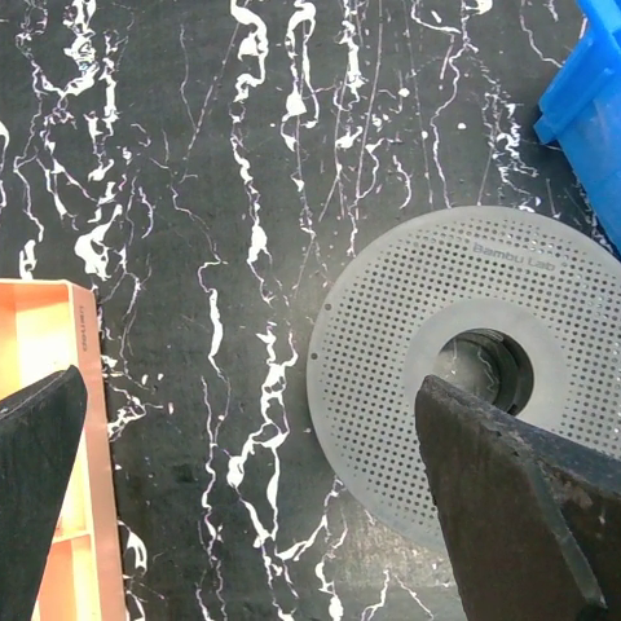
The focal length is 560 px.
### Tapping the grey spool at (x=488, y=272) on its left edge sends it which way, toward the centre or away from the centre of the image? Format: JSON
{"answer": "away from the centre"}

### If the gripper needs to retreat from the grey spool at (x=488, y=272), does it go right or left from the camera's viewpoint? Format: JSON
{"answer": "left"}

